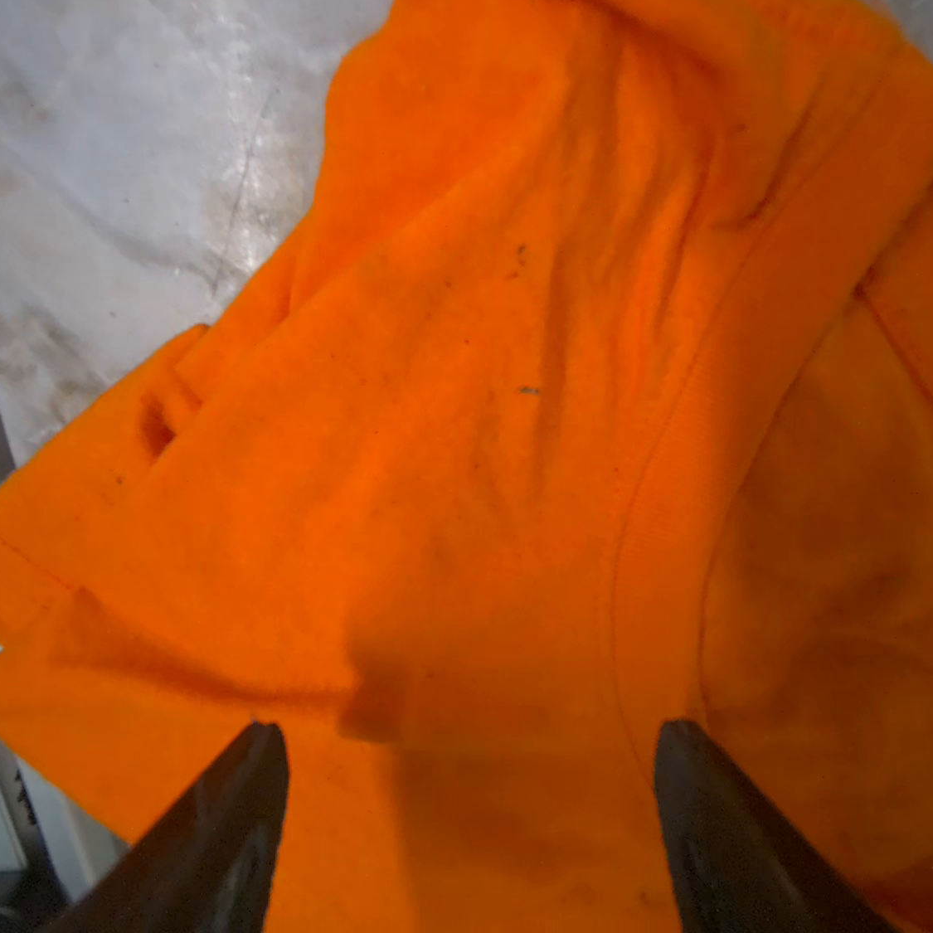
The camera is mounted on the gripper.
How far apart are the jaw tips and the orange t-shirt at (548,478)?

Looks like 0.048 meters.

